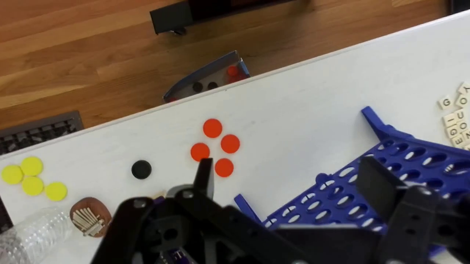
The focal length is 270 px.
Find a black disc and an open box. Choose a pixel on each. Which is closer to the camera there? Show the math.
Black disc: at (141, 169), depth ≈ 45.4 cm
Open box: at (202, 73), depth ≈ 83.4 cm
Depths: 45.4 < 83.4
Closer: black disc
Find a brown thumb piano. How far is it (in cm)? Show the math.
Location: (90, 216)
Opposite edges: (79, 230), (104, 205)
Size in pixels = sqrt((104 - 79)^2 + (230 - 205)^2) = 35 px
True size ≈ 5.8 cm
Depth = focal length * true size / size in pixels = 270 * 5.8 / 35 = 44.7 cm
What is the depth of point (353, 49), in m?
0.441
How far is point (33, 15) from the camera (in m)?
1.010
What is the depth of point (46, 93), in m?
1.057
